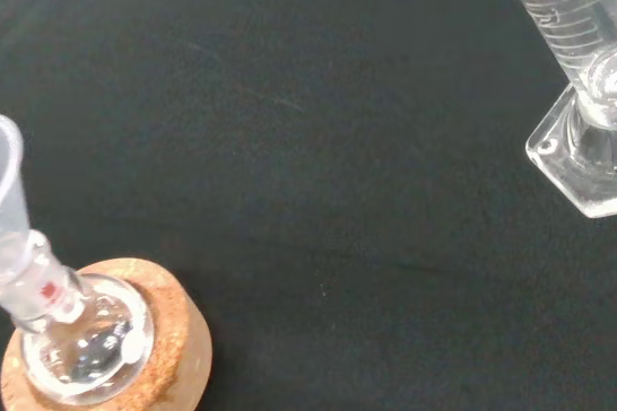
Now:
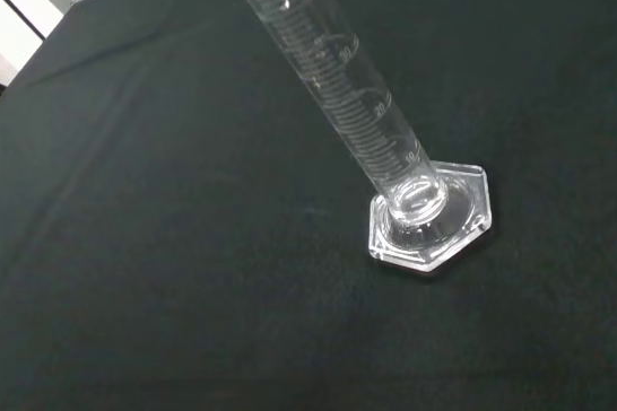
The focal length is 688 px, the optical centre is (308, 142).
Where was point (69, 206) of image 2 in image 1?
[28, 36]
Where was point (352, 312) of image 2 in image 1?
[311, 195]
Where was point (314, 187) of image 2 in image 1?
[290, 81]
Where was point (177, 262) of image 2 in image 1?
[145, 117]
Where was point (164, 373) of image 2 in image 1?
[124, 211]
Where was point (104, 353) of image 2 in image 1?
[62, 183]
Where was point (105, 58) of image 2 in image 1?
out of view
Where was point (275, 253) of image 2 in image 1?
[244, 131]
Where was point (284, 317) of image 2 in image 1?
[247, 187]
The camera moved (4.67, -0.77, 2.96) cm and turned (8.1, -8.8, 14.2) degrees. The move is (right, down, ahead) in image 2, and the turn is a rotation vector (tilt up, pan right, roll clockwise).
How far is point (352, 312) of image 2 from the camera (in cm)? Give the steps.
In image 1: (311, 195)
Lens distortion: small
Without the rotation = (311, 195) rotated by (-8.1, 8.8, -14.2) degrees = (444, 279)
Parallax in x = 444 − 352 = 92 px
Pixels from centre = 444 − 308 = 136 px
Depth = (focal length × move right − pixels from centre × move ahead) / parallax = (688 × 4.67 − 136 × 2.96) / 92 = (3212.96 − 402.56) / 92 = 2810.4 / 92 = 30.5 cm
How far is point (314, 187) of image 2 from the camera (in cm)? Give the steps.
In image 1: (290, 81)
Lens distortion: small
Without the rotation = (290, 81) rotated by (-8.1, 8.8, -14.2) degrees = (393, 171)
Parallax in x = 393 − 314 = 79 px
Pixels from centre = 393 − 308 = 85 px
Depth = (focal length × move right − pixels from centre × move ahead) / parallax = (688 × 4.67 − 85 × 2.96) / 79 = (3212.96 − 251.6) / 79 = 2961.36 / 79 = 37.5 cm
